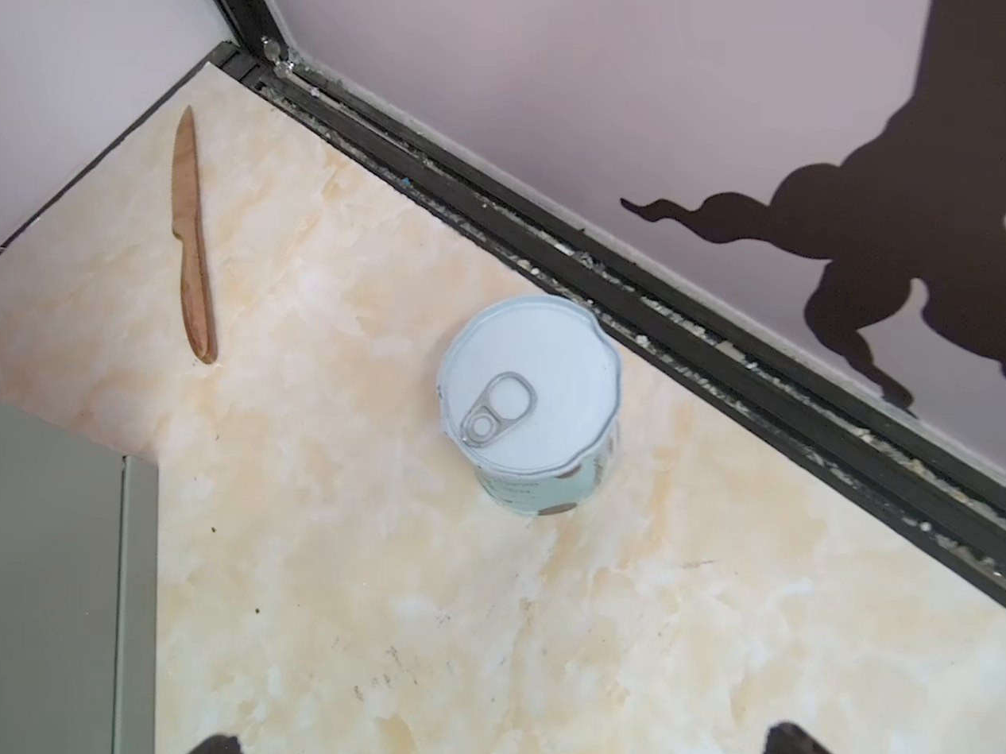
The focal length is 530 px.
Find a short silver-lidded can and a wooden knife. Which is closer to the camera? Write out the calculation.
Short silver-lidded can: pixel (530, 378), depth ≈ 21.4 cm
Wooden knife: pixel (185, 146), depth ≈ 39.1 cm
Comparison: 21.4 < 39.1
Closer to the camera: short silver-lidded can
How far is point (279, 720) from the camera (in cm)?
24.7
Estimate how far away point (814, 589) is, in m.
0.225
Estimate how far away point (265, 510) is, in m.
0.284
